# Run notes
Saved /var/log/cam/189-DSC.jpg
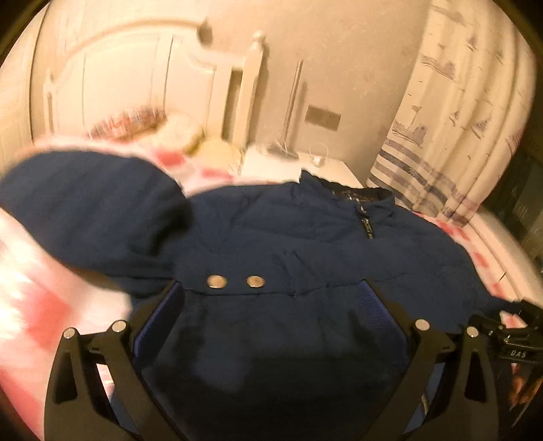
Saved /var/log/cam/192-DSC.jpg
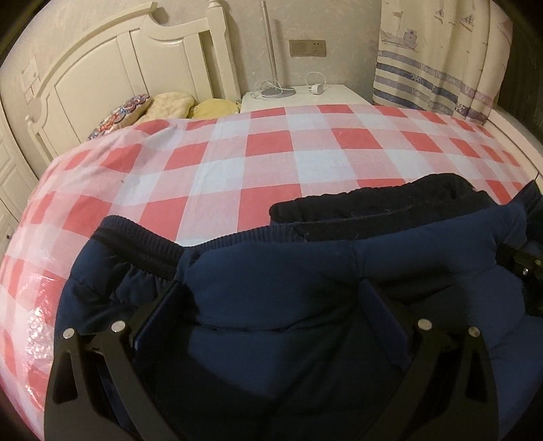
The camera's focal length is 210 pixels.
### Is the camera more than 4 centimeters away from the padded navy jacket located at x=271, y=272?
yep

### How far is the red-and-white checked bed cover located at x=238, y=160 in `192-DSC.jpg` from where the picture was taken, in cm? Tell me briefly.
23.4 centimeters or so.

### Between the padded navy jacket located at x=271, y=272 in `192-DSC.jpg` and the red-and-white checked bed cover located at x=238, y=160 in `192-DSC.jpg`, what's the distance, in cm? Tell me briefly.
roughly 17.4 centimeters

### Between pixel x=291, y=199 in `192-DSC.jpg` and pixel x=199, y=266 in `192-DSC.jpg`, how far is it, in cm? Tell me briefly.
Roughly 10.9 centimeters.

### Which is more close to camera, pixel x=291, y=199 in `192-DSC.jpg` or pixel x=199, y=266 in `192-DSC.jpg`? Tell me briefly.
I'd say pixel x=199, y=266 in `192-DSC.jpg`.

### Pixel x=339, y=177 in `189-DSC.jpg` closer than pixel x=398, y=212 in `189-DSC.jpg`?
nope

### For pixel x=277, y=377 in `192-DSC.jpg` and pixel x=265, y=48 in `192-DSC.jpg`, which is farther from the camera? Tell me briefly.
Pixel x=265, y=48 in `192-DSC.jpg` is the more distant one.

